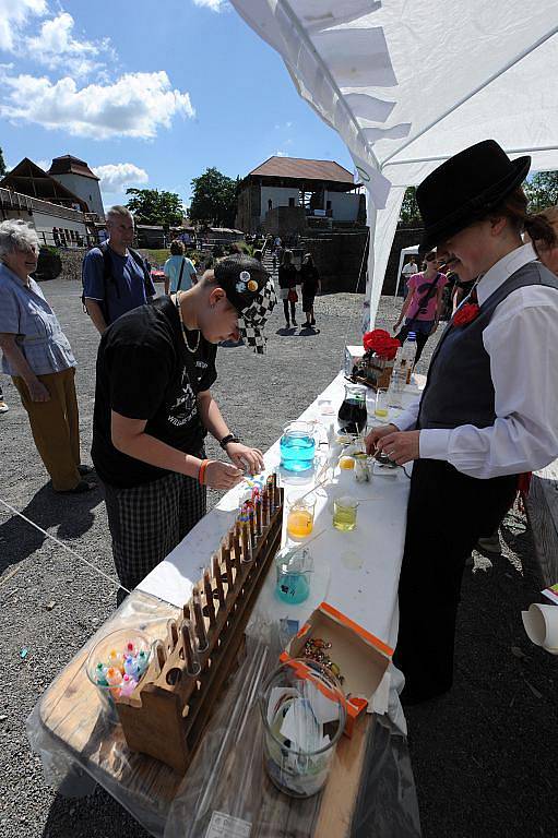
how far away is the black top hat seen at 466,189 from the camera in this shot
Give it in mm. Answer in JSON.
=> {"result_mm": 942}
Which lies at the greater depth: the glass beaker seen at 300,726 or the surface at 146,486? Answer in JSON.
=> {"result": "surface at 146,486"}
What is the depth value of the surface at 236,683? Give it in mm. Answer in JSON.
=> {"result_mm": 796}
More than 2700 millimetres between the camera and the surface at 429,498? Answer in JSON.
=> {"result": false}
